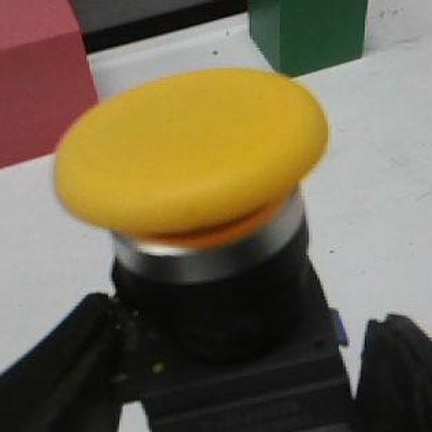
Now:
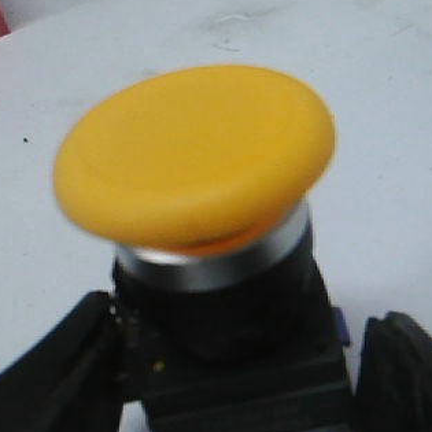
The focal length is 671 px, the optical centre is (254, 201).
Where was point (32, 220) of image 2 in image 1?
hidden
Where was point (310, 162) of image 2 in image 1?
moved
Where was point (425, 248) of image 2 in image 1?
hidden
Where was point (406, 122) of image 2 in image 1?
[419, 289]
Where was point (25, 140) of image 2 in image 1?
hidden
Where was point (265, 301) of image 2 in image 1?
on the gripper
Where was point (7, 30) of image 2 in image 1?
hidden
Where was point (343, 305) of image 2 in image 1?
out of view
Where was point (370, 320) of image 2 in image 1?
on the gripper
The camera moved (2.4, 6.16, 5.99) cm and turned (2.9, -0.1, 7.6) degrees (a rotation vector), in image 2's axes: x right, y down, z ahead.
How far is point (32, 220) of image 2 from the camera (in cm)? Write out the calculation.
Match in image 1: hidden, so can't triangulate
Depth by eye ≈ 19.1 cm
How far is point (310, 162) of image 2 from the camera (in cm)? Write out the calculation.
Match in image 1: it moved, so can't triangulate
Depth by eye ≈ 9.1 cm
